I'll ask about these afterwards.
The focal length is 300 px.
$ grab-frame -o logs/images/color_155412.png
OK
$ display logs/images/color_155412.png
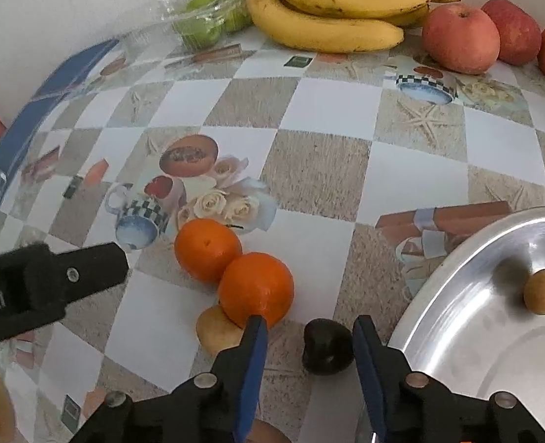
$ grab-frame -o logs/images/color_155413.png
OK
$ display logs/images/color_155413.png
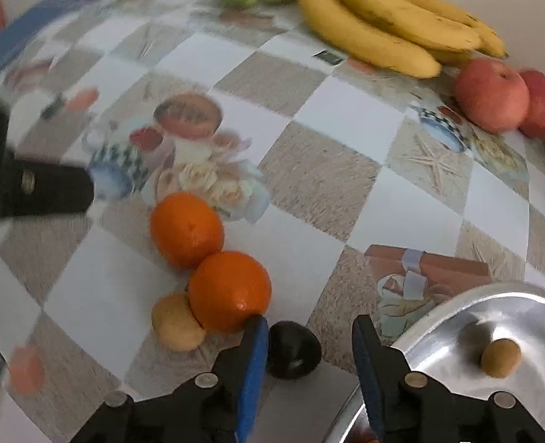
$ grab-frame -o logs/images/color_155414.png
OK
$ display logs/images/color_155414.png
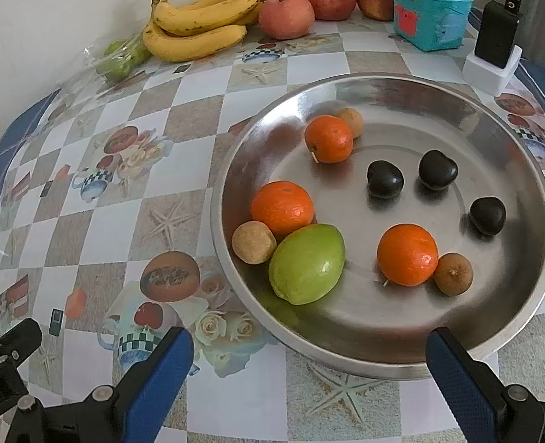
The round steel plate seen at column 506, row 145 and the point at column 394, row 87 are 10.4 cm apart.
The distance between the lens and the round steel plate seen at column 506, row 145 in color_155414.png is 17.3 cm.
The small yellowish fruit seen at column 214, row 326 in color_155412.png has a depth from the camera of 13.5 cm.
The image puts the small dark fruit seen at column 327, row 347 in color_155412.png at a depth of 12.0 cm.
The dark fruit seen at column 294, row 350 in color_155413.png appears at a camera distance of 11.6 cm.
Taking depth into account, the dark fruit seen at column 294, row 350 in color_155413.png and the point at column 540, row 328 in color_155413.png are 15.9 cm apart.
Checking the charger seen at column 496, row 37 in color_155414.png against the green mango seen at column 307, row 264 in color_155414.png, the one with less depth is the green mango.
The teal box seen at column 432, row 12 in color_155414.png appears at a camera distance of 23.7 cm.
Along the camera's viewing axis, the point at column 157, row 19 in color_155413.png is 24.7 cm out.
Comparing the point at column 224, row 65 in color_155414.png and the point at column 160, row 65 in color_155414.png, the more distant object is the point at column 160, row 65 in color_155414.png.
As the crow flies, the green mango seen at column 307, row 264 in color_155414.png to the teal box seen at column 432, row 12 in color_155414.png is 30.6 cm.
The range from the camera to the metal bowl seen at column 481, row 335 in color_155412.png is 11.7 cm.
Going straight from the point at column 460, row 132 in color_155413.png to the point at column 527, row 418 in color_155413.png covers 22.6 cm.
